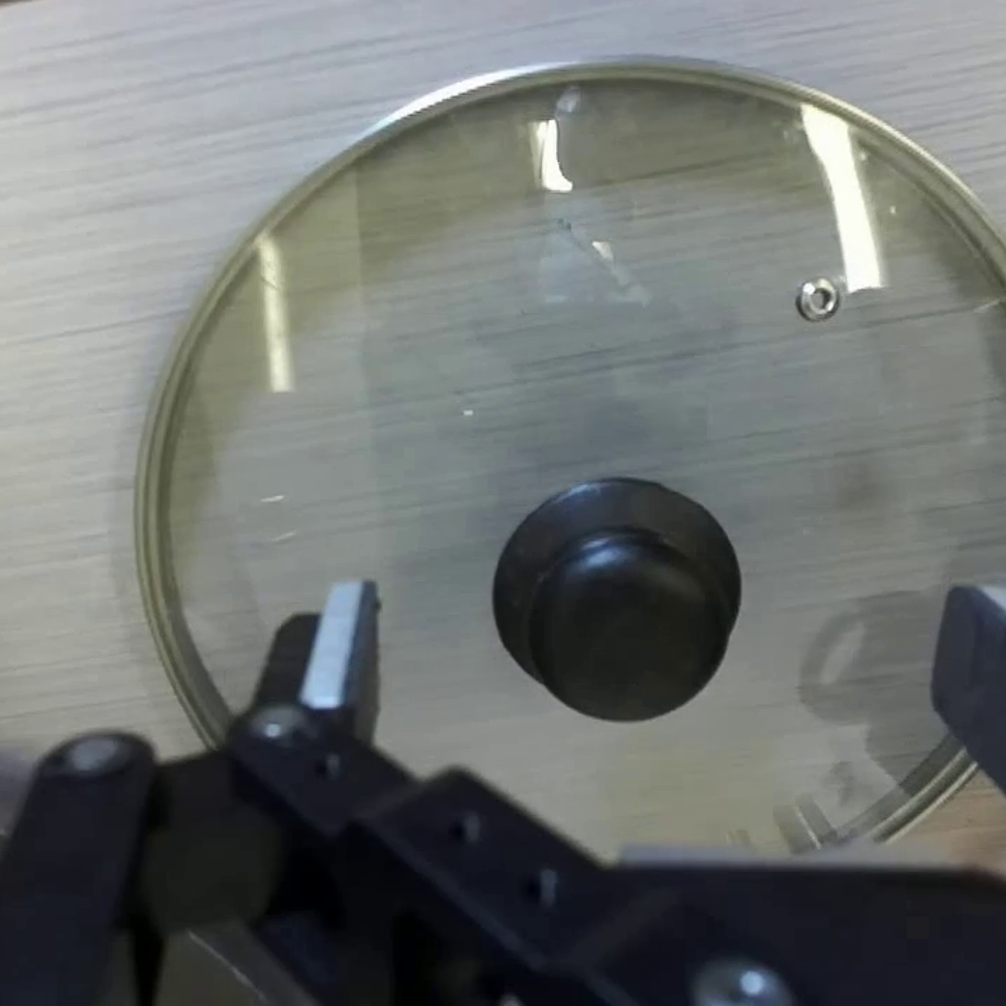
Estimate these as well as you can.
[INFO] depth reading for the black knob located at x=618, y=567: 230 millimeters
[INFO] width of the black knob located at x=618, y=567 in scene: 57 millimeters
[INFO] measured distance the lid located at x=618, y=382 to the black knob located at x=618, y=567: 61 millimeters
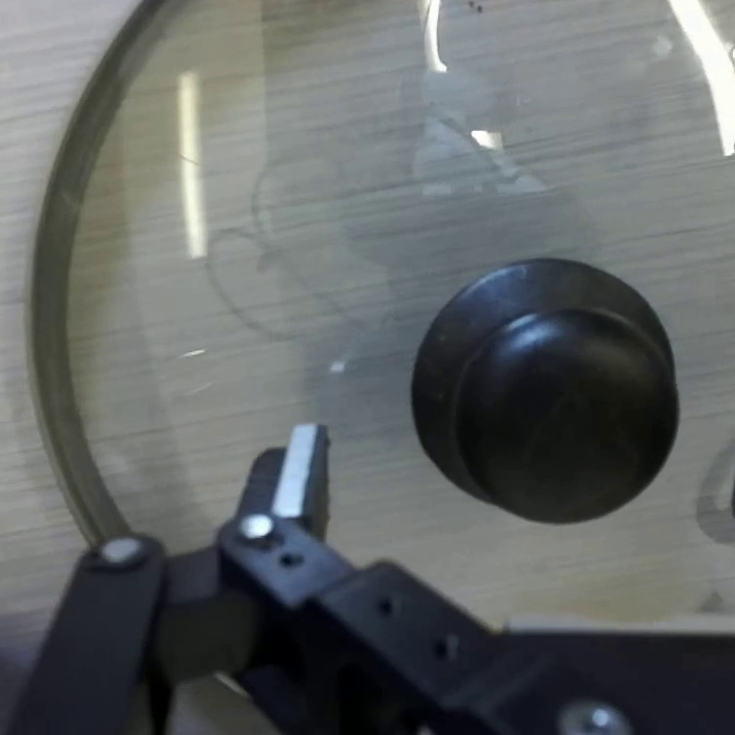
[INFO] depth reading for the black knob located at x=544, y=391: 147 millimeters
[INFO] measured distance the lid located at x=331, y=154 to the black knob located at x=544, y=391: 86 millimeters
